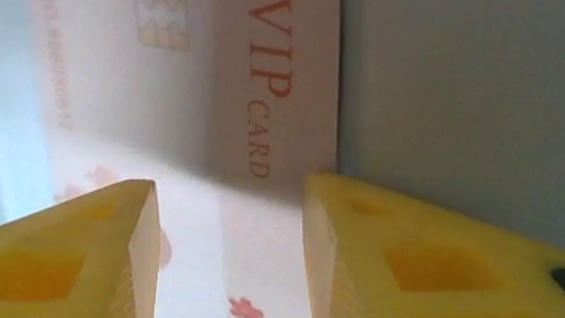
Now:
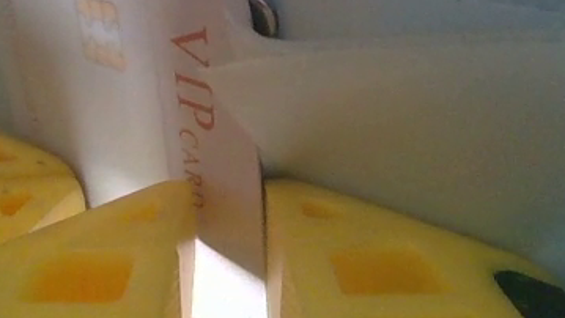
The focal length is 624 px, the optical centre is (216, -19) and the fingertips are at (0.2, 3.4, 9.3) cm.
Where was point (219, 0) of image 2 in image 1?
out of view
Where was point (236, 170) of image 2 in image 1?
[310, 136]
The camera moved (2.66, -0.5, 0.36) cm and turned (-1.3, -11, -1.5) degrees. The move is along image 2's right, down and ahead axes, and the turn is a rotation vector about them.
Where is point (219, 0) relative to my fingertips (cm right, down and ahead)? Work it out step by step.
In image 1: out of view, so can't triangulate
Depth by eye ≈ 8.1 cm
Right of the camera = (x - centre x) × depth / focal length = (219 - 216) × 8.1 / 624 = 0.0 cm
Down from the camera = (y - centre y) × depth / focal length = (0 - (-19)) × 8.1 / 624 = 0.2 cm
Offset = (right, down, depth) - fingertips = (0.0, 0.2, 8.1) - (0.2, 3.4, 9.3) = (-0.2, -3.2, -1.2) cm
Would the fingertips close on that exact spot? no
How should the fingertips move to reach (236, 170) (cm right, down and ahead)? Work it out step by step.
In image 1: (310, 136)
Lens distortion: small
With the camera's turn undone = (310, 136) rotated by (1.3, 11, 1.5) degrees = (433, 132)
Parallax in x = 433 - 236 = 197 px
Pixels from centre = 433 - 216 = 217 px
Depth = (focal length × move right - pixels from centre × move ahead) / parallax = (624 × 2.66 - 217 × 0.36) / 197 = (1659.84 - 78.12) / 197 = 1581.72 / 197 = 8.0 cm
Right of the camera = (x - centre x) × depth / focal length = (236 - 216) × 8.0 / 624 = 0.3 cm
Down from the camera = (y - centre y) × depth / focal length = (170 - (-19)) × 8.0 / 624 = 2.4 cm
Offset = (right, down, depth) - fingertips = (0.3, 2.4, 8.0) - (0.2, 3.4, 9.3) = (0.1, -1.0, -1.3) cm
Would the fingertips close on that exact spot? maybe
